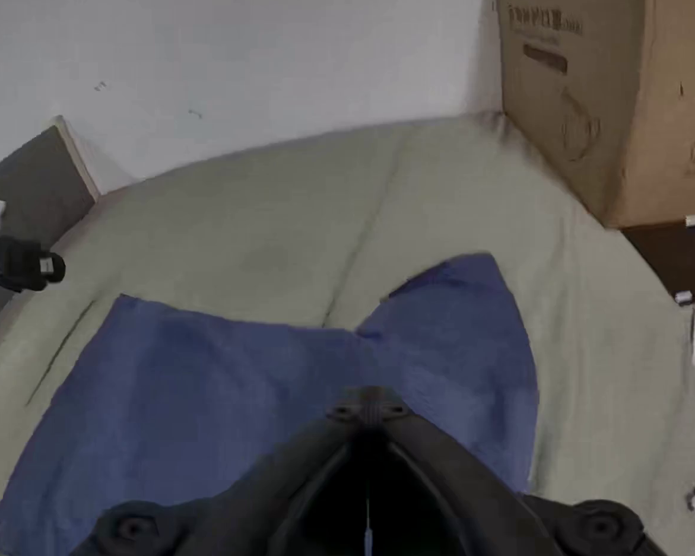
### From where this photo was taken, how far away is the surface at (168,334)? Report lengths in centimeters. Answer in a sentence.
The surface at (168,334) has a depth from the camera of 42 centimeters.

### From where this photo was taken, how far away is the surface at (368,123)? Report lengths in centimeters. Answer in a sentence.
The surface at (368,123) has a depth from the camera of 90 centimeters.

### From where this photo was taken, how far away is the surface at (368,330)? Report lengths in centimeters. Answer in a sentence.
The surface at (368,330) has a depth from the camera of 36 centimeters.

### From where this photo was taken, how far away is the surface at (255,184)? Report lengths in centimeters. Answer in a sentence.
The surface at (255,184) has a depth from the camera of 75 centimeters.

